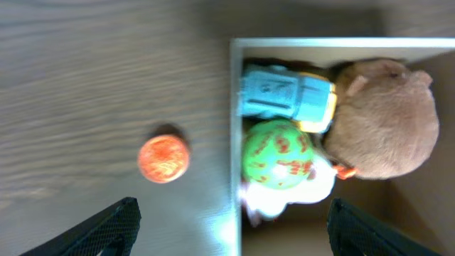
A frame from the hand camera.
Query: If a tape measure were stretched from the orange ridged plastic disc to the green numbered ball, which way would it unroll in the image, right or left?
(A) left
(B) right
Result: B
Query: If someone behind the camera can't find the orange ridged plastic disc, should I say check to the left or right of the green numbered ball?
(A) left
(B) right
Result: A
